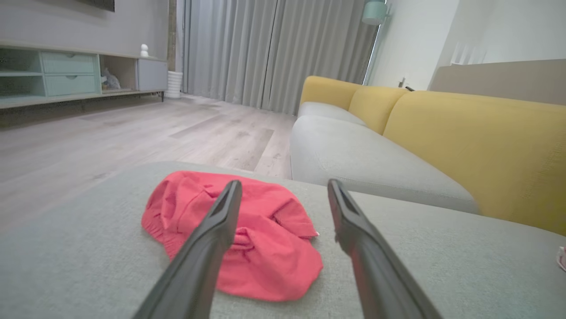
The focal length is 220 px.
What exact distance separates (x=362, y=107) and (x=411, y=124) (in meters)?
1.00

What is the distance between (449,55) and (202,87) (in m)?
3.37

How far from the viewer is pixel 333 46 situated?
3.30m

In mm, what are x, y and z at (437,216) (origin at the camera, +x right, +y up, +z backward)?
(298, -91, -412)

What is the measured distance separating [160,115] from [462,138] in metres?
2.34

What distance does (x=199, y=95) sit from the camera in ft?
12.05

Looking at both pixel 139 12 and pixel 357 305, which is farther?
pixel 139 12

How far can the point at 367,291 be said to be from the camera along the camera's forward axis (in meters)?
0.06

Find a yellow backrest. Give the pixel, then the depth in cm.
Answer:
(478, 145), 78.3 cm

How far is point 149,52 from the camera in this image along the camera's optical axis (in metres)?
2.66

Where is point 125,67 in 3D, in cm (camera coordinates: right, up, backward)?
(-159.5, 103.9, -211.8)

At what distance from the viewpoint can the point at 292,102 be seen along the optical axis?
364.6 centimetres

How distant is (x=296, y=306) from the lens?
19.7cm

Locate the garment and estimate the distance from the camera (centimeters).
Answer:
(265, 247), 20.9 centimeters

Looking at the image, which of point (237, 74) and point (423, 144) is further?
point (237, 74)

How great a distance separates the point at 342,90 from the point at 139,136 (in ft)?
7.43

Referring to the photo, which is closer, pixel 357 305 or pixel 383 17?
pixel 357 305

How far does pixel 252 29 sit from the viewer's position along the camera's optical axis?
3.28 m

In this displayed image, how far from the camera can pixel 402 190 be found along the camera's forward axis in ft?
2.13
